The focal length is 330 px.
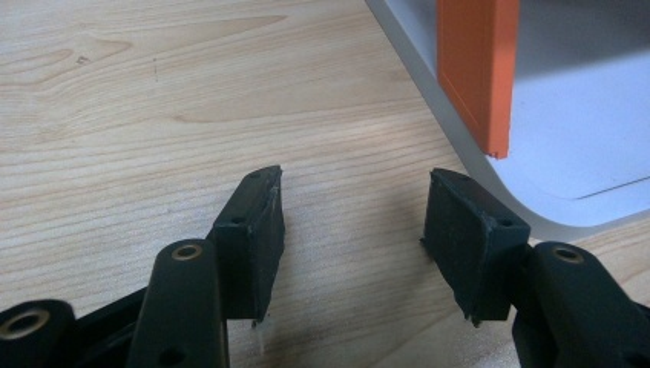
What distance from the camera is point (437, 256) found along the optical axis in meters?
0.10

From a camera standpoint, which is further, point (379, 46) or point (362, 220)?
point (379, 46)

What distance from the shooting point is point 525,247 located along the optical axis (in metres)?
0.07

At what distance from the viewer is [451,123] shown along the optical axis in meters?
0.12

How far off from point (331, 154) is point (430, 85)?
0.05m

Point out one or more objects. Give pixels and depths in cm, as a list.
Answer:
- orange rack leg [476, 69]: 10.3 cm

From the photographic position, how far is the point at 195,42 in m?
0.15

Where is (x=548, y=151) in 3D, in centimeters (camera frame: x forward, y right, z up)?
(11.6, 7.9, 1.1)

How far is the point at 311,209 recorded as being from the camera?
4.41 inches

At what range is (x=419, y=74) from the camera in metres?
0.14

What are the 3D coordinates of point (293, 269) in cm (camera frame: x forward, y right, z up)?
(10.2, -0.9, -2.6)

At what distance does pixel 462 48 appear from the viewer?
10.6cm

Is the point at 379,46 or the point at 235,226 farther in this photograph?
the point at 379,46

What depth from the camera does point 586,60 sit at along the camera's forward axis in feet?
0.46

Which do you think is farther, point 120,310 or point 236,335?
point 236,335

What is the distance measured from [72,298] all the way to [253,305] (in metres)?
0.06

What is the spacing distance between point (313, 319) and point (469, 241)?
49mm

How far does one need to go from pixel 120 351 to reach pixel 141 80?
0.380 ft
